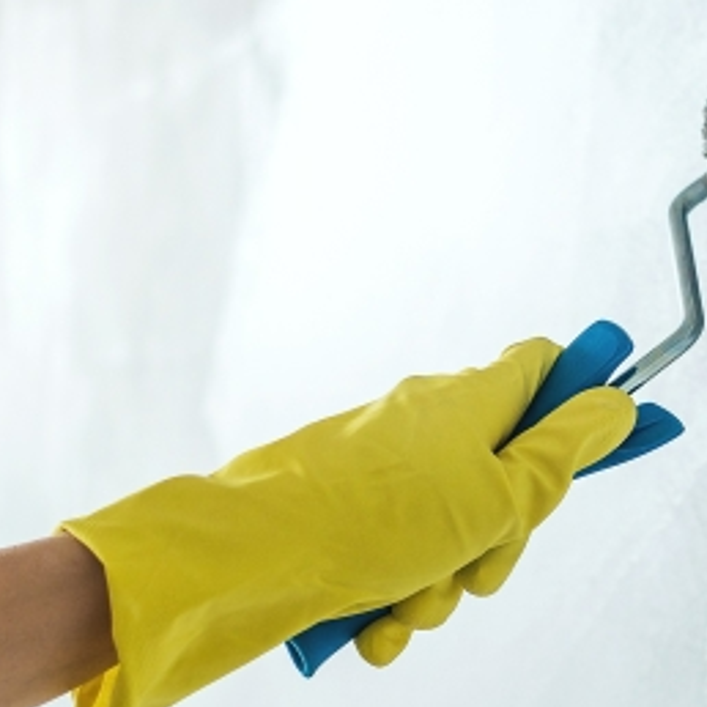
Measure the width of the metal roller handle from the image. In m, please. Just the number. 0.007
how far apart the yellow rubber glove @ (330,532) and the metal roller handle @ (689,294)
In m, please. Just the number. 0.181
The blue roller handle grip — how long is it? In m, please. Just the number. 0.170
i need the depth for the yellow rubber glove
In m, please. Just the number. 0.836
